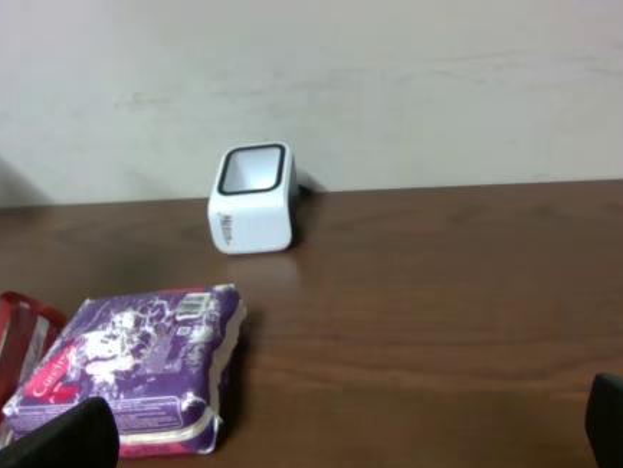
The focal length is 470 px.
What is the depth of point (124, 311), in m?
0.343
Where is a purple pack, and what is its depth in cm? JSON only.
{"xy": [138, 353], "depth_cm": 29.8}
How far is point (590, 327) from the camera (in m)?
0.347
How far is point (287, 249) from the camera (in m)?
0.515
